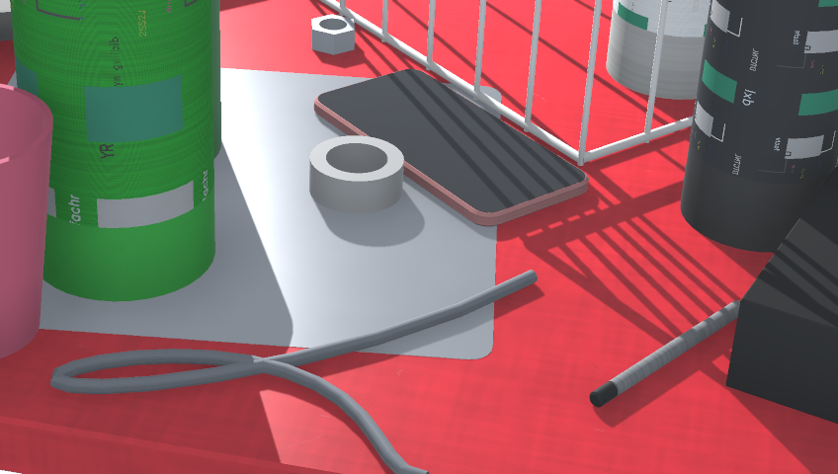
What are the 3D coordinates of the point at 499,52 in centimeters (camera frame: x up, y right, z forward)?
(11.2, 4.9, 104.3)

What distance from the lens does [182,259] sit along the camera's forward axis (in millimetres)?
798

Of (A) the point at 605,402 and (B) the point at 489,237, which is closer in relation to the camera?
(A) the point at 605,402

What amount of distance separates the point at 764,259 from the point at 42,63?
36.4 centimetres

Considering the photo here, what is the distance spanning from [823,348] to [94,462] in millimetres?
312

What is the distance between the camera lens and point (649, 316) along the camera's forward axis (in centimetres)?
80.5

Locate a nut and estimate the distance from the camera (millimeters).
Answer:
[332,34], 1022 millimeters

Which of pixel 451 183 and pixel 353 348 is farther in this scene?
pixel 451 183

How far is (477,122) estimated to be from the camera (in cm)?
94.5

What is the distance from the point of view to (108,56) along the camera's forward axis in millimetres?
729

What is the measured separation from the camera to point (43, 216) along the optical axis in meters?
0.737

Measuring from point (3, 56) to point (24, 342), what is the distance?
29.9cm

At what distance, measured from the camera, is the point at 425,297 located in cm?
80.9

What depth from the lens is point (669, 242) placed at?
86.3 centimetres

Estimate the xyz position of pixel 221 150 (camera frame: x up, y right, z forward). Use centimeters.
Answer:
(4.7, -10.6, 92.2)

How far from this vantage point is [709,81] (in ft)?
2.750

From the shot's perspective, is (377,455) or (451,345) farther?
(451,345)

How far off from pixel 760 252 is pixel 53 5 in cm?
36.9
